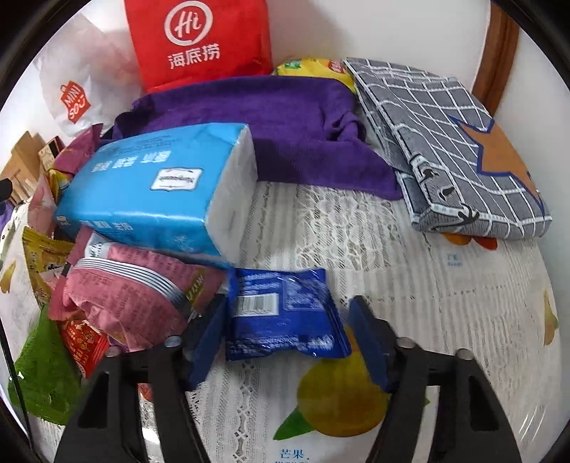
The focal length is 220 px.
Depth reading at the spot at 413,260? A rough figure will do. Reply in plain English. Around 14 centimeters.
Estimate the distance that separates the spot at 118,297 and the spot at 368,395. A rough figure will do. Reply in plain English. Somewhere around 13 centimeters.
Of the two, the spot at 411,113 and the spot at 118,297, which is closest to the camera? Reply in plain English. The spot at 118,297 sits closer.
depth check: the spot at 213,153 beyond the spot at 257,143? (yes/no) no
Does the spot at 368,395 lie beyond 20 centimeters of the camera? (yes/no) no
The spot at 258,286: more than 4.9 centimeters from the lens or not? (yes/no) yes
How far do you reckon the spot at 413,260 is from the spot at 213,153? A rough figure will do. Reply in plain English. Somewhere around 14 centimeters.
